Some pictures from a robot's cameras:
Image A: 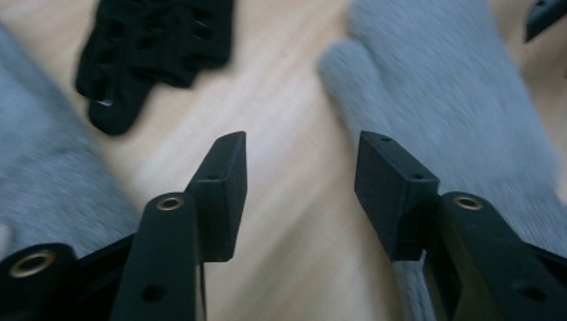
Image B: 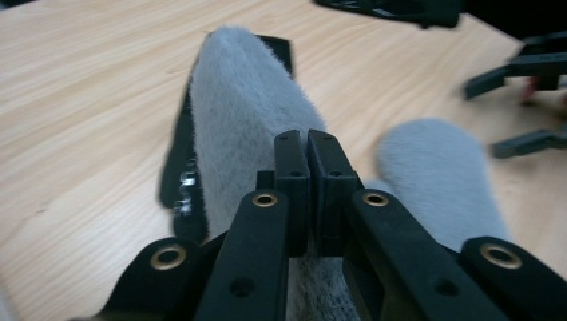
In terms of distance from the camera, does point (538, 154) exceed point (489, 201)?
yes
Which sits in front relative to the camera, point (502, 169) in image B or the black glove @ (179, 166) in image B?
the black glove @ (179, 166) in image B
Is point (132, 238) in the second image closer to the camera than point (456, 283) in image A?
no
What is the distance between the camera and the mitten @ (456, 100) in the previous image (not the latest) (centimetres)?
16.1 cm
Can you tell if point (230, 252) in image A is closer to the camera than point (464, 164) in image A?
yes
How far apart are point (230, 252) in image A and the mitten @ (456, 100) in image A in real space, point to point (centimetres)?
14.9 cm
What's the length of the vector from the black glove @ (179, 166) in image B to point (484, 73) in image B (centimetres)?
29.5 cm
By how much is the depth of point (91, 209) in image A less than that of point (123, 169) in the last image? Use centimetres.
10.3 cm
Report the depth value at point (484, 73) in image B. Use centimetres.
28.0 cm
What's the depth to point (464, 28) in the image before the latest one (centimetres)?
17.5 cm
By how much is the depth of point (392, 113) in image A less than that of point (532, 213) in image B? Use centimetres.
8.3 cm
